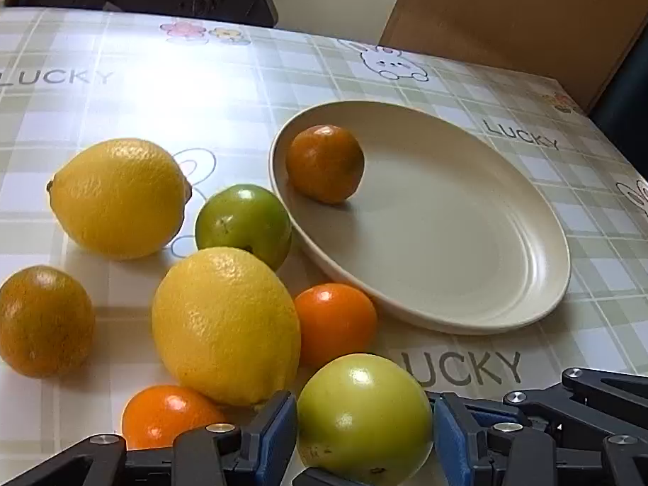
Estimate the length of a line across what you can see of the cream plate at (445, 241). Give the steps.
True size ~ 18.7 cm
Edge pixels: (281, 130), (560, 304)
Size in the image = sqrt((560 - 281)**2 + (304 - 130)**2) = 329 px
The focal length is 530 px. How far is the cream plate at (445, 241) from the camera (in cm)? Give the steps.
Distance = focal length * true size / size in the image = 530 * 18.7 / 329 = 30.1 cm
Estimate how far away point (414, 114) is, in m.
0.364
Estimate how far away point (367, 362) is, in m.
0.154
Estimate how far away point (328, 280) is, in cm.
26.9
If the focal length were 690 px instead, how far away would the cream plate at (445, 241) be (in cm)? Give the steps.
Distance = focal length * true size / size in the image = 690 * 18.7 / 329 = 39.2 cm
